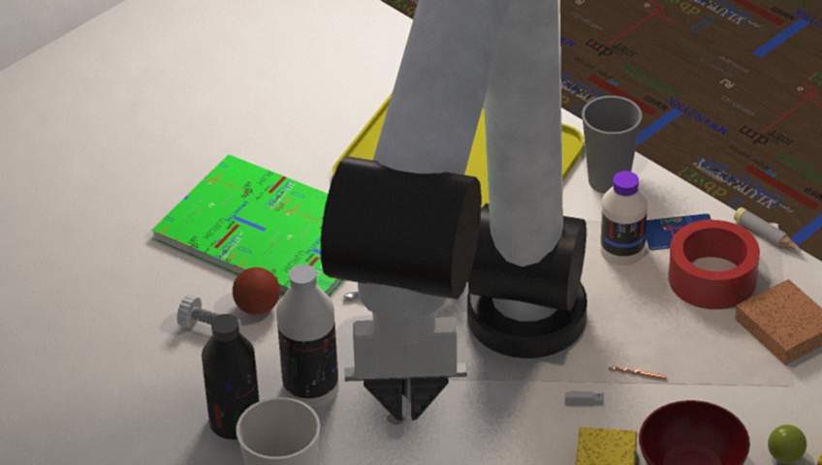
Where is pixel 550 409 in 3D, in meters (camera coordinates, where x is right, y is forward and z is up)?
(0.157, 2.668, -0.200)

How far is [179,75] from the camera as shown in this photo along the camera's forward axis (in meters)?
3.130

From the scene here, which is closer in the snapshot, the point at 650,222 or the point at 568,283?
the point at 568,283

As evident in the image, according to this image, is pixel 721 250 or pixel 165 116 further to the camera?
pixel 165 116

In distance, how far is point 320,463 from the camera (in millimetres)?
2615

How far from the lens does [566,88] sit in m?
4.456

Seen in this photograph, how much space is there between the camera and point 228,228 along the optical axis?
9.459ft

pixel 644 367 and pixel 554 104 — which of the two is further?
pixel 644 367

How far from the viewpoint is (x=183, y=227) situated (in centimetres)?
288.6

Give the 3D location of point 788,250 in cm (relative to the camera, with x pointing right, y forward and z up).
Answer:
(45.5, 285.3, -2.2)

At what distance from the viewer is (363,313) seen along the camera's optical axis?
2789mm

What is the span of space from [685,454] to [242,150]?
74.5cm

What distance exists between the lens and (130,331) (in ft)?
9.104

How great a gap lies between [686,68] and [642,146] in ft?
0.817

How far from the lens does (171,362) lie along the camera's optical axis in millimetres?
2736

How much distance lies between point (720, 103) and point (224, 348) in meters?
2.040

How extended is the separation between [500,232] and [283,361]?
0.929 ft
